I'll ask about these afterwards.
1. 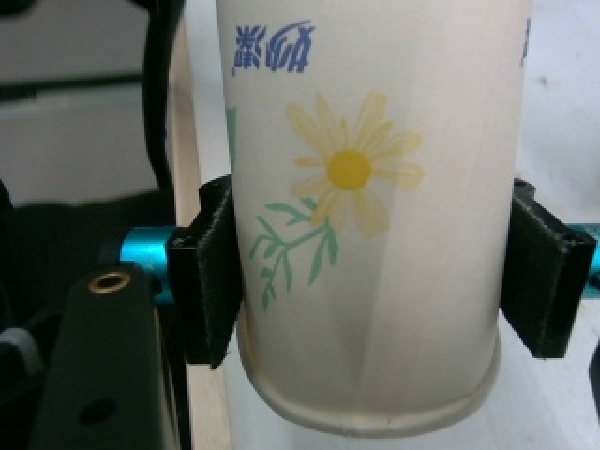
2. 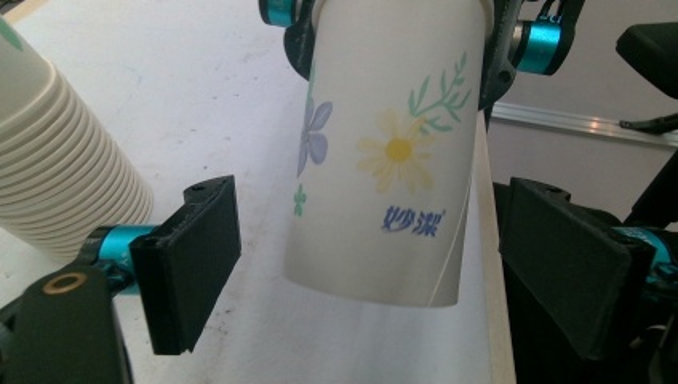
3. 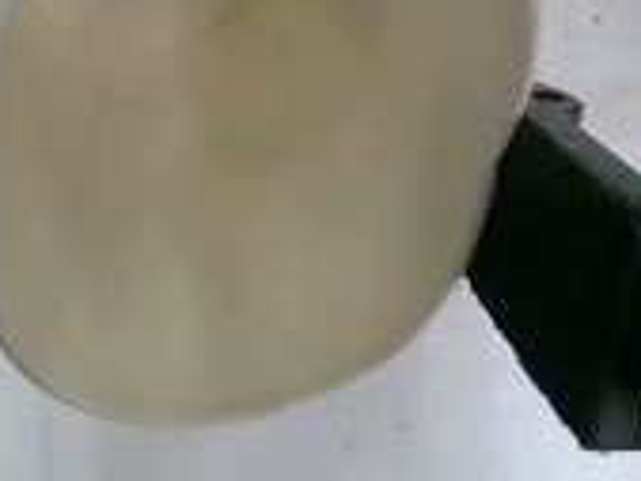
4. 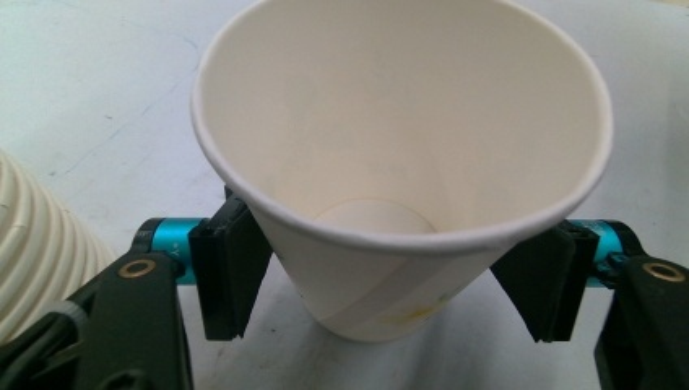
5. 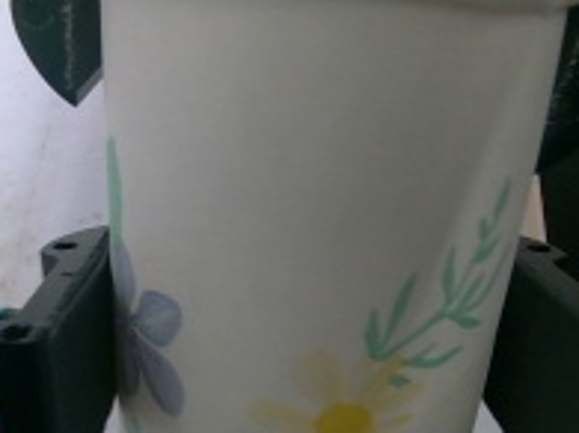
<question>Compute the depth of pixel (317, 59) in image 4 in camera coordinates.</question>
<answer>0.079 metres.</answer>
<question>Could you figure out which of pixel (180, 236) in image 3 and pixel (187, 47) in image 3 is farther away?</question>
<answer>Pixel (187, 47) in image 3.</answer>
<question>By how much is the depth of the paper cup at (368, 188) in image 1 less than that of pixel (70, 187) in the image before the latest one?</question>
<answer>0.076 metres.</answer>
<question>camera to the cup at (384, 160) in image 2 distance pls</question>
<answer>0.093 metres.</answer>
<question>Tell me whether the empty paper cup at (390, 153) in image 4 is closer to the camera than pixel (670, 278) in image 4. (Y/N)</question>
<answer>N.</answer>
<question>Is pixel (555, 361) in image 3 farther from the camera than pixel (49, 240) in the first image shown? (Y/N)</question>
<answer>N.</answer>
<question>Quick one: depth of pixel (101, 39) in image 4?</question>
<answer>0.222 metres.</answer>
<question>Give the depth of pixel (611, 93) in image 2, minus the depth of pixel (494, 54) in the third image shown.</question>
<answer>0.997 metres.</answer>
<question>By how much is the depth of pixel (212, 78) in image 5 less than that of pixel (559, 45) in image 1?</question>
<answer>0.266 metres.</answer>
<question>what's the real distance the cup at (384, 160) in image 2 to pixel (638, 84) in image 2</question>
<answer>1.356 metres.</answer>
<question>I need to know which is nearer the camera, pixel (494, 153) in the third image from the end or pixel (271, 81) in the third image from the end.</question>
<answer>Pixel (494, 153) in the third image from the end.</answer>
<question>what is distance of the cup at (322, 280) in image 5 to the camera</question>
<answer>0.064 metres.</answer>
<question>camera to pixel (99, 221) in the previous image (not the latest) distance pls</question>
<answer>0.138 metres.</answer>
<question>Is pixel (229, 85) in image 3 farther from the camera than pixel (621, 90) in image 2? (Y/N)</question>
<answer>N.</answer>
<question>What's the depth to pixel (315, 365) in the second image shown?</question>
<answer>0.179 metres.</answer>
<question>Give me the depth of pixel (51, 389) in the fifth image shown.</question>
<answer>0.065 metres.</answer>
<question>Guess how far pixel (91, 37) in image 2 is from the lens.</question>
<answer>0.375 metres.</answer>
